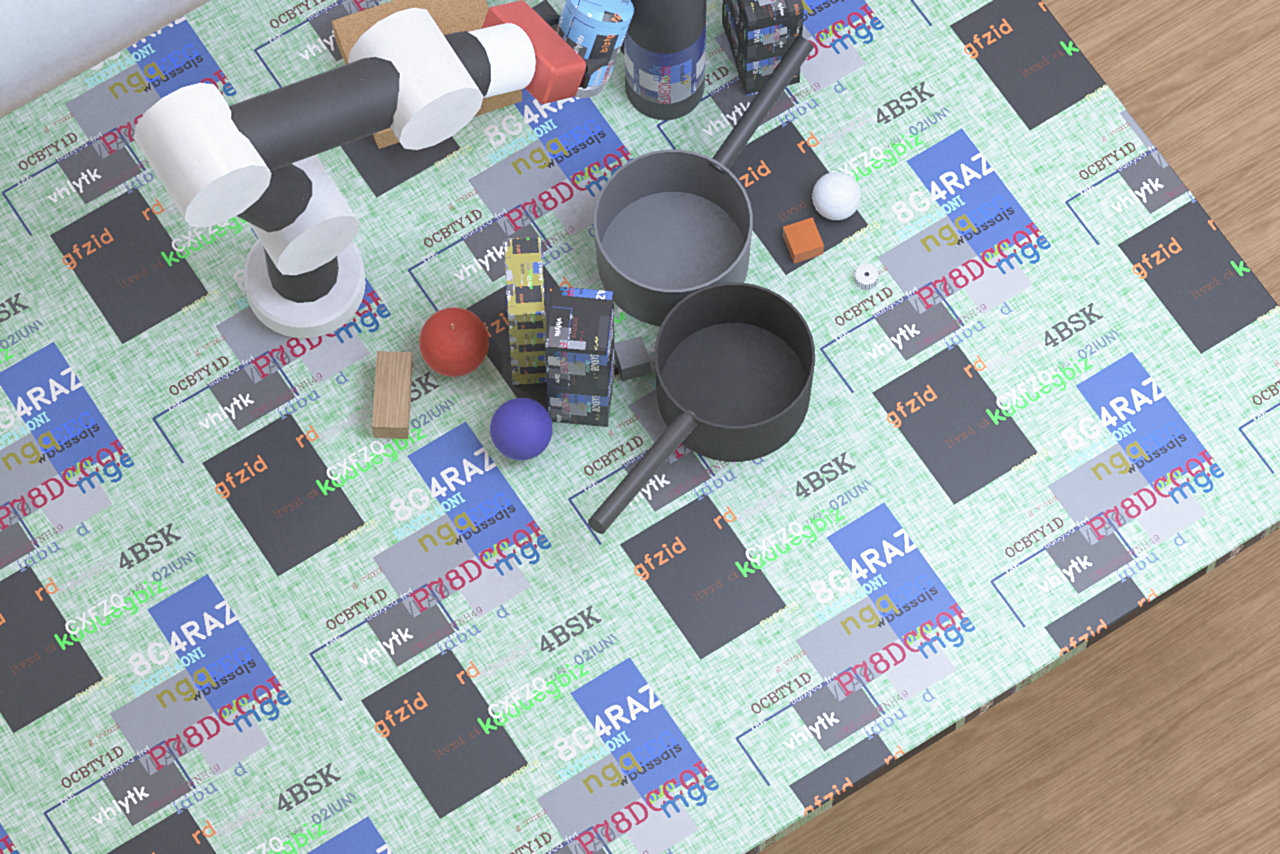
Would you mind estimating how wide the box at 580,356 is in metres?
about 0.07 m
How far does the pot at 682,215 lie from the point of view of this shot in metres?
about 5.31 m
